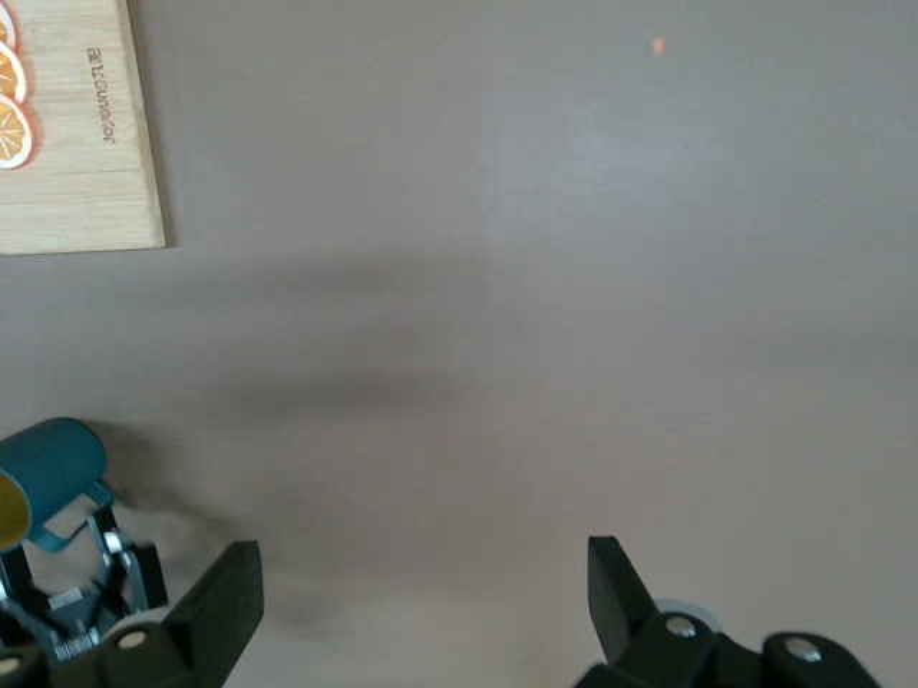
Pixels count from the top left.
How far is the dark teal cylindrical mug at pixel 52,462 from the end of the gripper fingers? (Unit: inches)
17.5 inches
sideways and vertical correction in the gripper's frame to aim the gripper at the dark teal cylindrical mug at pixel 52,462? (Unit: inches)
12.9 inches to the left / 2.8 inches down
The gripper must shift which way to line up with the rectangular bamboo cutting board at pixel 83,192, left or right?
Left
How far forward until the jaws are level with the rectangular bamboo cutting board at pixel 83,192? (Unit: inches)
12.0 inches
